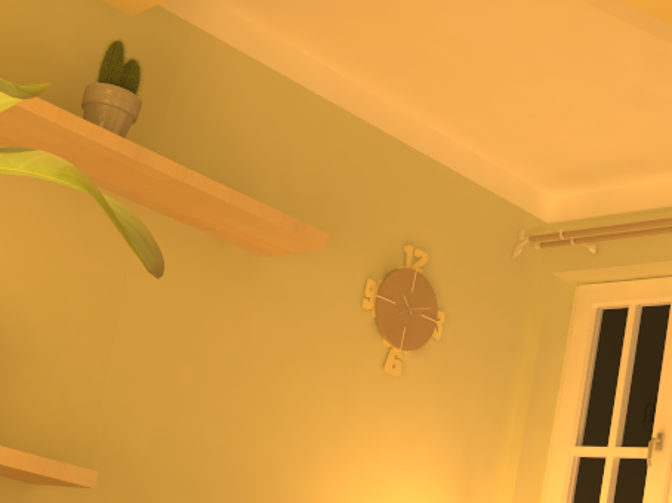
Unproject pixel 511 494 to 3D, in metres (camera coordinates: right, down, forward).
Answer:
(0.60, 0.84, 4.46)

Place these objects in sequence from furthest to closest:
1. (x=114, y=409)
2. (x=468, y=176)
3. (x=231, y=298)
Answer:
(x=468, y=176)
(x=231, y=298)
(x=114, y=409)

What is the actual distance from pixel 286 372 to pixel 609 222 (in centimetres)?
135

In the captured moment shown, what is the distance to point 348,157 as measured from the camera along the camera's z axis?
4.18m

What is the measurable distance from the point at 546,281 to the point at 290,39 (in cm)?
134

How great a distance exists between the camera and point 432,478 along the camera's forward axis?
14.1 feet

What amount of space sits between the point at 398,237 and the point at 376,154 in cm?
28

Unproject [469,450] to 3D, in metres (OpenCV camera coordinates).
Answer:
(0.45, 0.68, 4.41)

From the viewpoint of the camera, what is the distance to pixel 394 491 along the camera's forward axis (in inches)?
164

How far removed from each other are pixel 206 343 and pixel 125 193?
49 centimetres

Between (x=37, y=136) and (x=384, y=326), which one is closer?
(x=37, y=136)

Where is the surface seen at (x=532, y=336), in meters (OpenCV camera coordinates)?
(0.70, 0.30, 4.64)

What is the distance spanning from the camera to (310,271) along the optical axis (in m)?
4.03

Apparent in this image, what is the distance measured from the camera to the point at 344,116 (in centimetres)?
418

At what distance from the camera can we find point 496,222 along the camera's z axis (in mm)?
4601

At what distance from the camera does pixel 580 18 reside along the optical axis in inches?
138

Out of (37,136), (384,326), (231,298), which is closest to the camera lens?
(37,136)

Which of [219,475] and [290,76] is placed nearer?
[219,475]

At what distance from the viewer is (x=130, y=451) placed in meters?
3.58

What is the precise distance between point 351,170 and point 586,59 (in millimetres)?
861

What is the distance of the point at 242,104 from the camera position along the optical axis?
3926 millimetres

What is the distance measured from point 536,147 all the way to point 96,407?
5.72ft

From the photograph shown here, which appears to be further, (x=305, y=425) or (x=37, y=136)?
(x=305, y=425)
